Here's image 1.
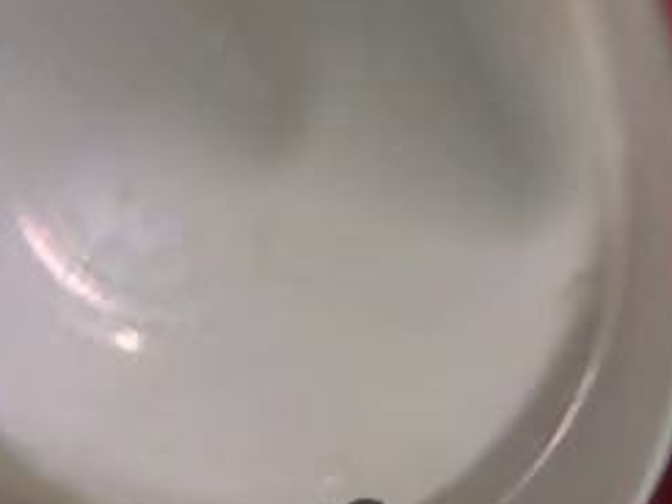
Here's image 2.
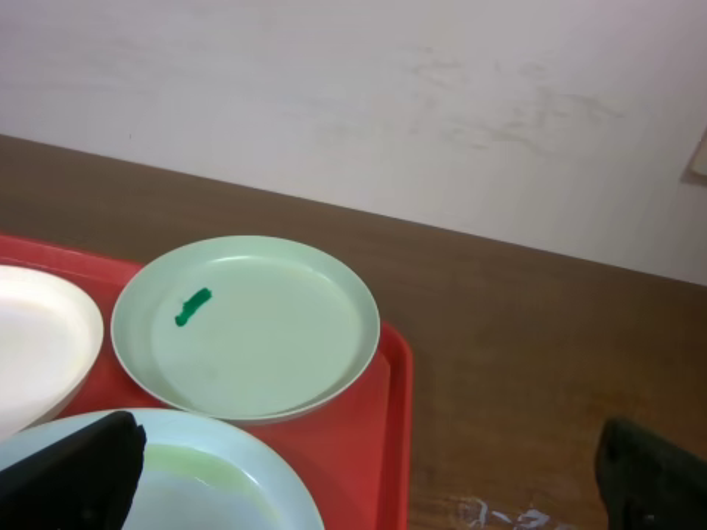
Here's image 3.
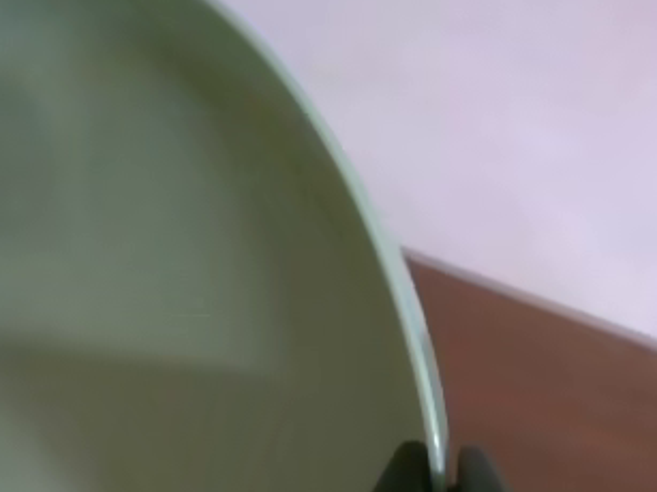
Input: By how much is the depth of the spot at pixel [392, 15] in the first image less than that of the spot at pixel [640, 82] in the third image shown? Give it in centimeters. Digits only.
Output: 32.2
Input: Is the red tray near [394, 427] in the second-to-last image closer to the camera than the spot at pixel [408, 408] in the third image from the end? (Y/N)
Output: N
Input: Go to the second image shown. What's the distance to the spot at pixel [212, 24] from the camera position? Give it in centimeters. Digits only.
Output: 54.3
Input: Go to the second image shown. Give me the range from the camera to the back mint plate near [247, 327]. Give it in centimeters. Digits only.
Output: 36.6
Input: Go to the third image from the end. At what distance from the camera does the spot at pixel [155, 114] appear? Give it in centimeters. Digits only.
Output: 15.4
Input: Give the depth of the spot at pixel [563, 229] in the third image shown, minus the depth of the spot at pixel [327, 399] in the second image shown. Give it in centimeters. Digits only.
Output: 23.2
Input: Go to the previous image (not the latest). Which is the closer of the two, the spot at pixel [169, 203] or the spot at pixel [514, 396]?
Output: spot at pixel [514, 396]
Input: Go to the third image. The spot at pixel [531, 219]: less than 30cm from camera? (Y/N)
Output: N
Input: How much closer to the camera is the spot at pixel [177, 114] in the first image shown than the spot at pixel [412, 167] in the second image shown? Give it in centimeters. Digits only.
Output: 44.1
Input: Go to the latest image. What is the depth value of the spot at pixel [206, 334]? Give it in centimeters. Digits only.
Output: 13.1
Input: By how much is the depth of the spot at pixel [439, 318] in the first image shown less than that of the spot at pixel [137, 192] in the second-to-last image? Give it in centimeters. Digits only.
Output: 41.7
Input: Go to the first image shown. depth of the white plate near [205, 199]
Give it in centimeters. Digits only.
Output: 15.6
